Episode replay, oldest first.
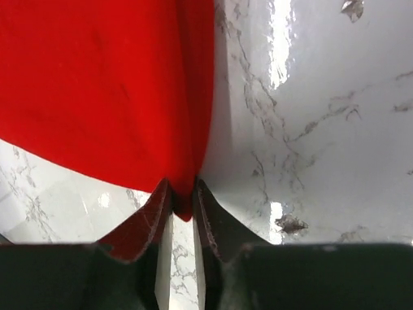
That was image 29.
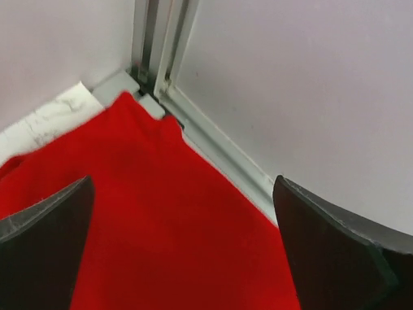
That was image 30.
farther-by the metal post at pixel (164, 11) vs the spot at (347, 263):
11.4 cm
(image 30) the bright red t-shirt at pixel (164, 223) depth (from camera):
20.7 cm
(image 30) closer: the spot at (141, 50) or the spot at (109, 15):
The spot at (109, 15)
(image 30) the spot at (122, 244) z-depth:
19.5 cm
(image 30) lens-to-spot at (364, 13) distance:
13.5 cm
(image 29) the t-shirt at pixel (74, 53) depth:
14.6 cm
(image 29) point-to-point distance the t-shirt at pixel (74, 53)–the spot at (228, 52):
8.0 cm
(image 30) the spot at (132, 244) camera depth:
19.7 cm
